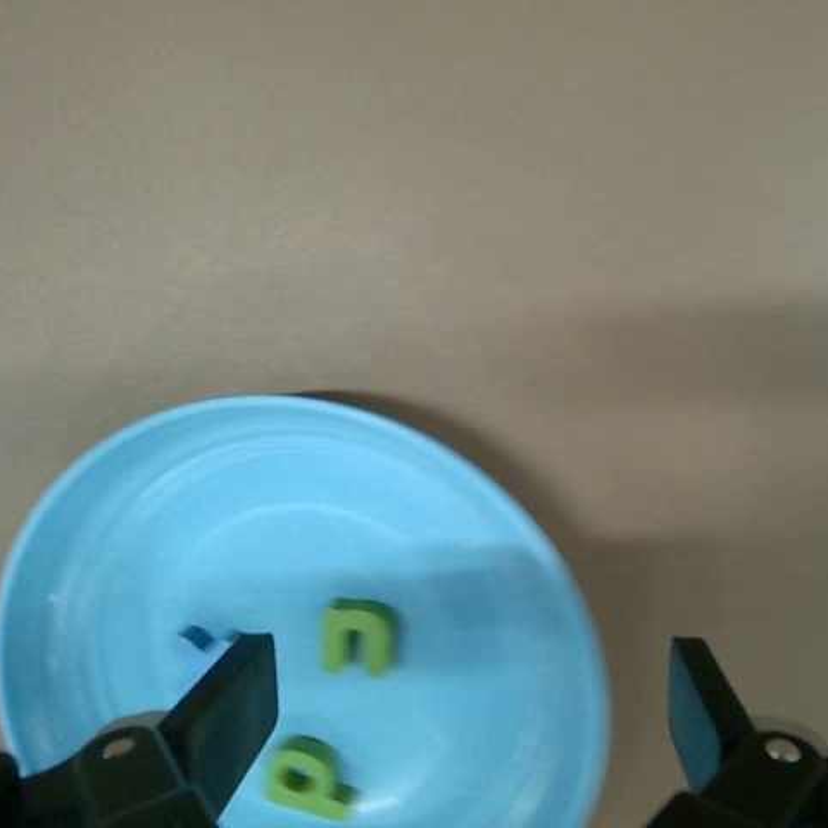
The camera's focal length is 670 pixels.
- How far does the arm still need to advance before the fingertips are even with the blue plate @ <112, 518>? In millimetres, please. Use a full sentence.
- Projected onto the approach axis, the distance from the fingertips to the blue plate @ <112, 518> comes to 60 millimetres.
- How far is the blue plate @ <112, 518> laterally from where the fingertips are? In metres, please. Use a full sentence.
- The lateral move that lines the hand up with the blue plate @ <112, 518> is 0.124 metres to the left.
